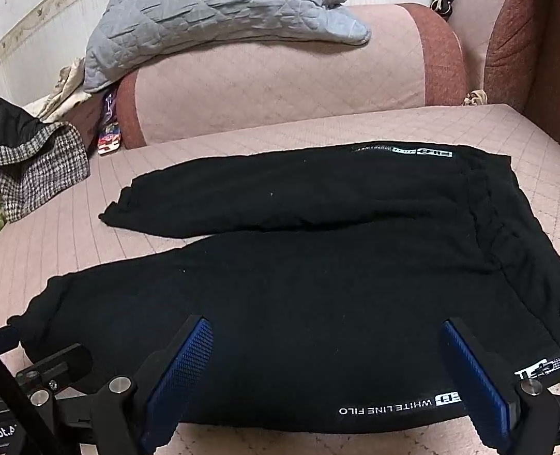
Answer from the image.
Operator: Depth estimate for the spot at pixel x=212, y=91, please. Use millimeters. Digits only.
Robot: 605
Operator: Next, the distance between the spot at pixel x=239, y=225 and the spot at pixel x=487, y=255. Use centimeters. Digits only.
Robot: 23.3
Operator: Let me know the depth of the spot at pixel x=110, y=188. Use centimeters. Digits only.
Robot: 50.5
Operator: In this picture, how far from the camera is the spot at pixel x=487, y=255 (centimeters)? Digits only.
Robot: 21.5
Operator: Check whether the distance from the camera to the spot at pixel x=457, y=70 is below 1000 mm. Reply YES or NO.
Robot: YES.
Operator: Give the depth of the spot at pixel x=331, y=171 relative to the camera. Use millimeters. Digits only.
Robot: 360
